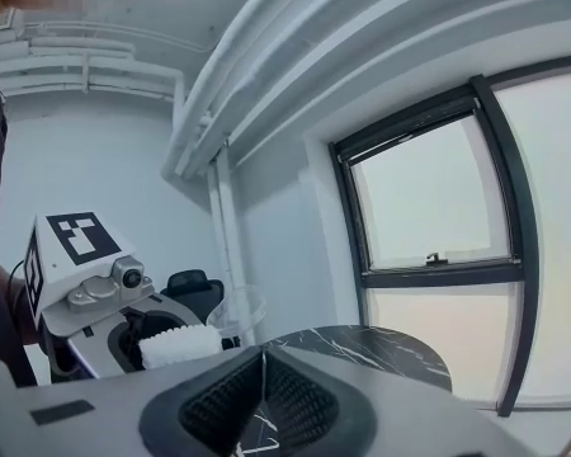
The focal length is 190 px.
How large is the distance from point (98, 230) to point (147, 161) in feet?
5.630

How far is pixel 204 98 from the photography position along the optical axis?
0.826 metres

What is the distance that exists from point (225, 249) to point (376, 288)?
3.417 feet

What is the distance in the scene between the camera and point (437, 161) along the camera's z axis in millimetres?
853

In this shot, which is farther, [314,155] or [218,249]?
[218,249]

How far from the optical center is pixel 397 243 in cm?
103.8

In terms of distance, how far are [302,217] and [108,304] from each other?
101.6cm

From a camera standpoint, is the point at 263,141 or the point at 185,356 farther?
the point at 263,141

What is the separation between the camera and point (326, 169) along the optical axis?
1.132m

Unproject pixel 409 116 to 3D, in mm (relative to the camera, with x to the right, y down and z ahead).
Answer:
(656, -601, 877)

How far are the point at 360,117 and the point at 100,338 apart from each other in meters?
1.229

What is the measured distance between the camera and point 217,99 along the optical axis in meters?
1.487

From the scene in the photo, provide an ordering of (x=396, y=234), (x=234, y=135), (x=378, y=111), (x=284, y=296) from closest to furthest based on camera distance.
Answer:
(x=378, y=111) → (x=396, y=234) → (x=284, y=296) → (x=234, y=135)

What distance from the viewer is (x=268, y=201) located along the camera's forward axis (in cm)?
129.7

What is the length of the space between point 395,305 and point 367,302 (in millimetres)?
170

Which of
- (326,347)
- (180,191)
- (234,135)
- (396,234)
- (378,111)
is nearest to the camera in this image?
(326,347)

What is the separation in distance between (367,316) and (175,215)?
1638mm

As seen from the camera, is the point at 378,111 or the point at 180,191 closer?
the point at 378,111

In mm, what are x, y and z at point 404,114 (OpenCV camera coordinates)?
(638, -615, 894)

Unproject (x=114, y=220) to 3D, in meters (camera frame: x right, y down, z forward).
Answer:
(-1.270, -0.092, 1.137)

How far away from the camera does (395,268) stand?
102.5 centimetres

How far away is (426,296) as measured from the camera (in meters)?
0.899

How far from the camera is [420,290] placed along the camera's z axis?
924mm
